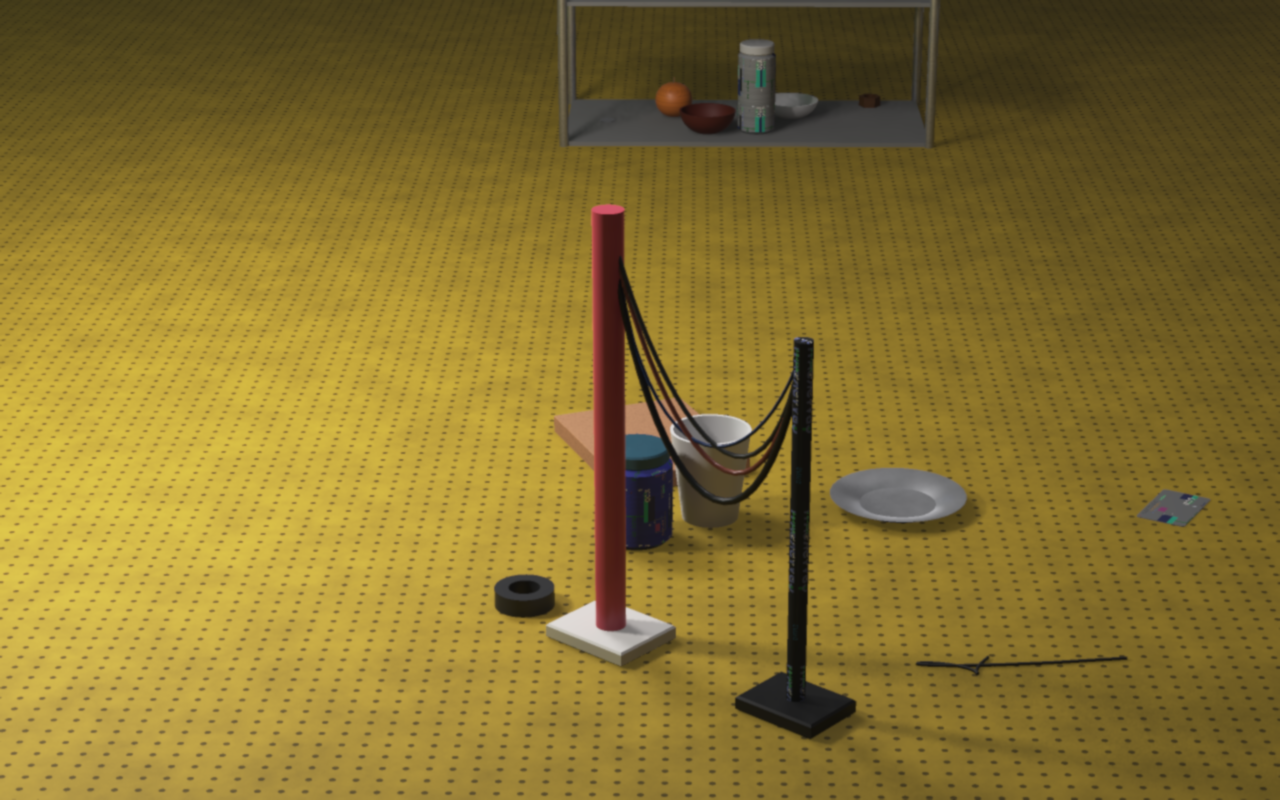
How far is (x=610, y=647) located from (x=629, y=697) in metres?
0.076

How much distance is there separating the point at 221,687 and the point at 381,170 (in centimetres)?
173.8

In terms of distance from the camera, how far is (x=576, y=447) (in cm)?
286.0

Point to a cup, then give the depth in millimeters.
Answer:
(707, 474), 2640 millimeters

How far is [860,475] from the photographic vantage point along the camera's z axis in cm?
276.9

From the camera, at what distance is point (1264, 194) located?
3.822 m

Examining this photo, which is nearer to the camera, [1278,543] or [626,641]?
[626,641]

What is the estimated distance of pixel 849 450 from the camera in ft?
9.421

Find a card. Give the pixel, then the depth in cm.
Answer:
(1173, 508), 271.4 cm

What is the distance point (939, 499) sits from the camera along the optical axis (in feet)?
8.936

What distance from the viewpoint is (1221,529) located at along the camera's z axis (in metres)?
2.664

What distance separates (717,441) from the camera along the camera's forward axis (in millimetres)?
2706

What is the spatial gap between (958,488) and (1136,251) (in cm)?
95.2

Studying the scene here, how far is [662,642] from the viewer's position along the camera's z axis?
2410mm

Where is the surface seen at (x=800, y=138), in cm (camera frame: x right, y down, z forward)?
(26.3, -42.8, 410.1)

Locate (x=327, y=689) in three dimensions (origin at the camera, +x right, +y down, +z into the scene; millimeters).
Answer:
(-291, 269, 2331)

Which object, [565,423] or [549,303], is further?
[549,303]

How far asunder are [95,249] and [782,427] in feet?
5.470

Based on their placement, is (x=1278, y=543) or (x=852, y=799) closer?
(x=852, y=799)
